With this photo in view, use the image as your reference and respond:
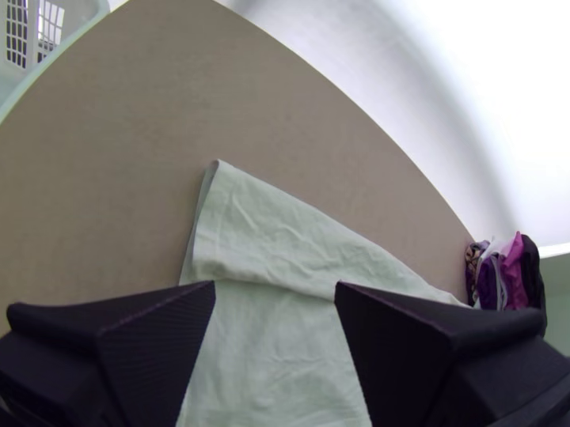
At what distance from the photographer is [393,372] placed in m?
0.06

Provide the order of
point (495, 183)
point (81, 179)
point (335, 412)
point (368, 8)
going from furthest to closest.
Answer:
point (495, 183), point (368, 8), point (335, 412), point (81, 179)

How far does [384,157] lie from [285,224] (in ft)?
0.88

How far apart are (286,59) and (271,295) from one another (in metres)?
0.33

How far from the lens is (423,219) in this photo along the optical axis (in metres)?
0.50

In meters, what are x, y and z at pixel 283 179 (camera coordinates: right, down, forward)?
(-0.002, -0.040, 0.314)

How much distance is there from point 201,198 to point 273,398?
22.4 centimetres

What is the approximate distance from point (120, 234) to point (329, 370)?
0.907ft

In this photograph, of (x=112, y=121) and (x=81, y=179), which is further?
(x=112, y=121)

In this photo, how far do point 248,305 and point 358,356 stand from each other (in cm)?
18.5

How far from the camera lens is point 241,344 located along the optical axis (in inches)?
9.47

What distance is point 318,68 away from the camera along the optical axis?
0.48m

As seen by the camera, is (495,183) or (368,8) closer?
(368,8)

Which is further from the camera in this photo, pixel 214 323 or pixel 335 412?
pixel 335 412

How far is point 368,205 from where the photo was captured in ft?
1.30

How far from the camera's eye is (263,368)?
0.807ft

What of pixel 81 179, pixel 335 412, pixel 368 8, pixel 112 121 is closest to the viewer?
pixel 81 179

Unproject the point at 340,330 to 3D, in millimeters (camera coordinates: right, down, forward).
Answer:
(70, 144, 312)

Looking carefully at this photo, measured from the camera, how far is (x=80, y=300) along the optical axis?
0.17 metres

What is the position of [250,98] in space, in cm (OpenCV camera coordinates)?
(-4.1, -14.2, 31.3)

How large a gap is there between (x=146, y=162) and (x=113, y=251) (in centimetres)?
8.7

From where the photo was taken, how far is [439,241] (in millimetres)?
534

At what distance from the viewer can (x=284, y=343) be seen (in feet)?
0.87
